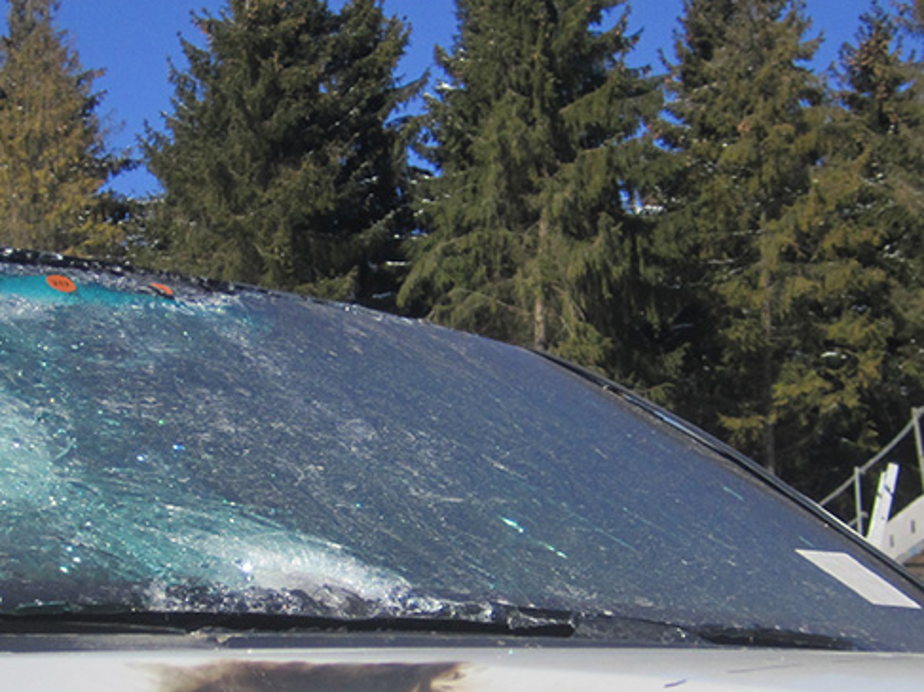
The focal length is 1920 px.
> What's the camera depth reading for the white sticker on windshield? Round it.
1.3 metres from the camera.
